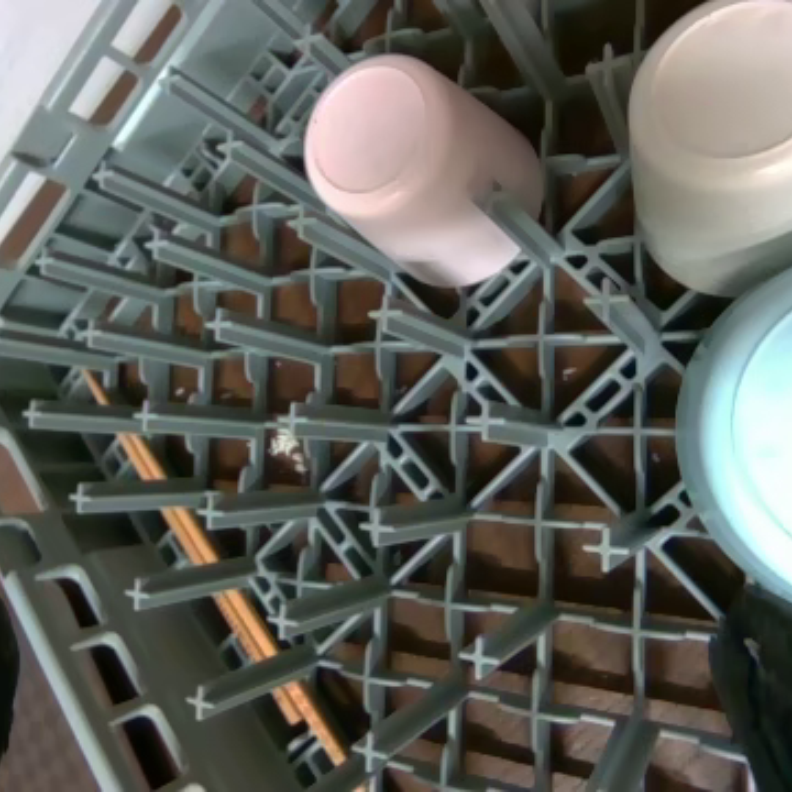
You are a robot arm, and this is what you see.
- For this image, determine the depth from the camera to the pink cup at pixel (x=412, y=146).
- ~23.5 cm
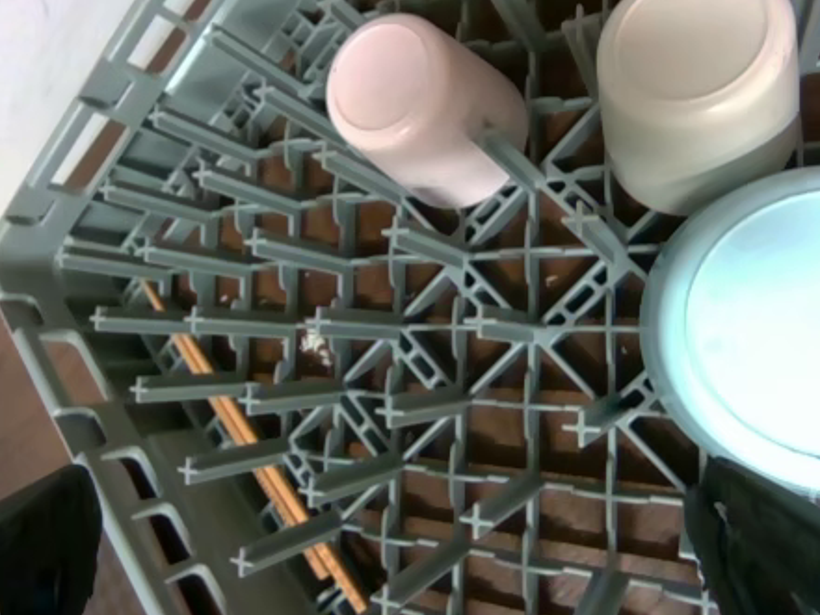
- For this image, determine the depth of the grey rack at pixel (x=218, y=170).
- ~36.4 cm
